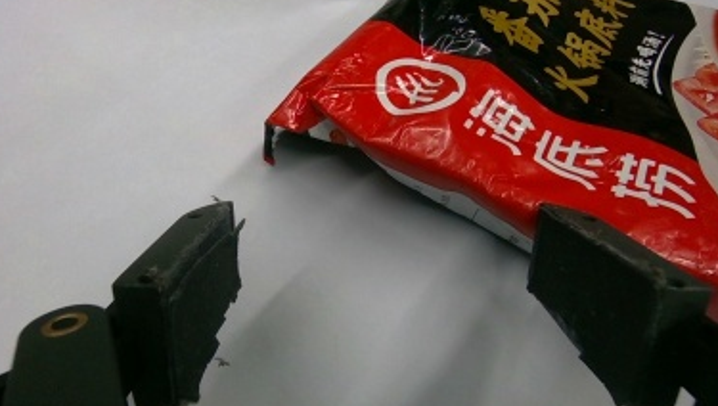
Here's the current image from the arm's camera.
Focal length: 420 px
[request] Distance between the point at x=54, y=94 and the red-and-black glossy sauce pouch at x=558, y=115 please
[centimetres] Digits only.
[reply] 18
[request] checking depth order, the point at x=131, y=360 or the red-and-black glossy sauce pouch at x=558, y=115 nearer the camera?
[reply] point at x=131, y=360
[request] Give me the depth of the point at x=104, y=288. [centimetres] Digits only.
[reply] 12
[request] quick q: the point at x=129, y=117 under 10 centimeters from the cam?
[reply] No.
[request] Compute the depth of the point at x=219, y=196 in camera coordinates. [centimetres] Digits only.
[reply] 14
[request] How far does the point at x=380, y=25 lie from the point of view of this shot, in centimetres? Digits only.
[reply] 14
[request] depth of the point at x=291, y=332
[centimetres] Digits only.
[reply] 11
